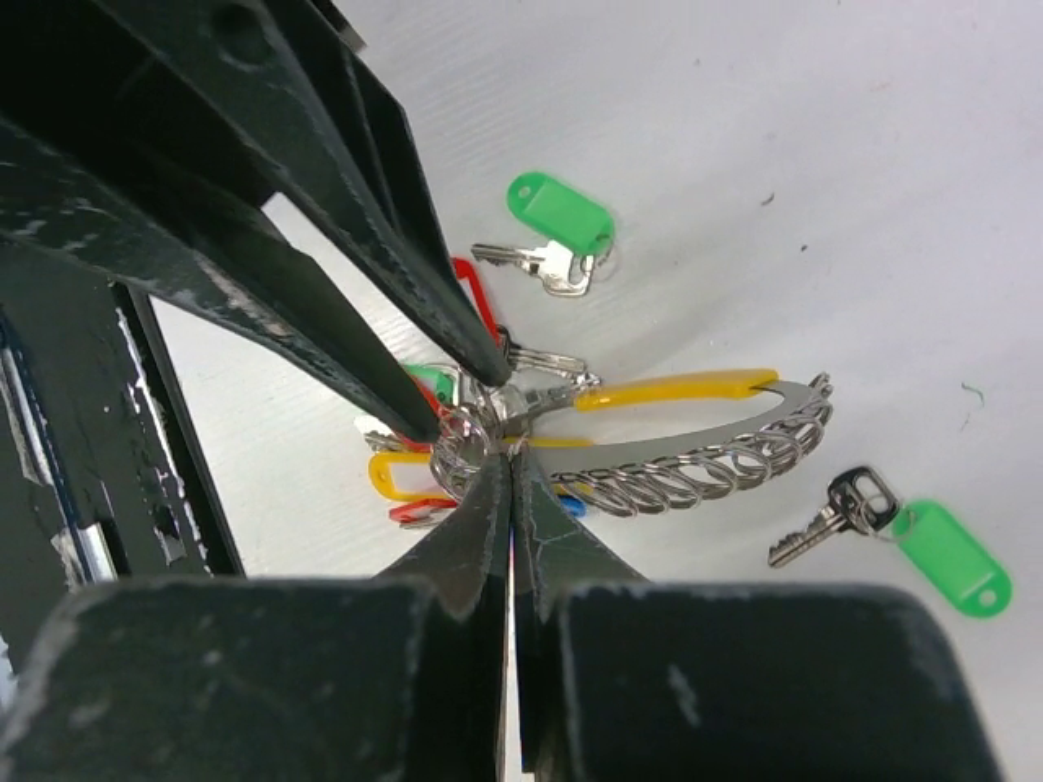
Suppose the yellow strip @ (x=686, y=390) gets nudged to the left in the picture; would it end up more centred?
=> Yes
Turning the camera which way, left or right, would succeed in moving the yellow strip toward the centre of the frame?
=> Right
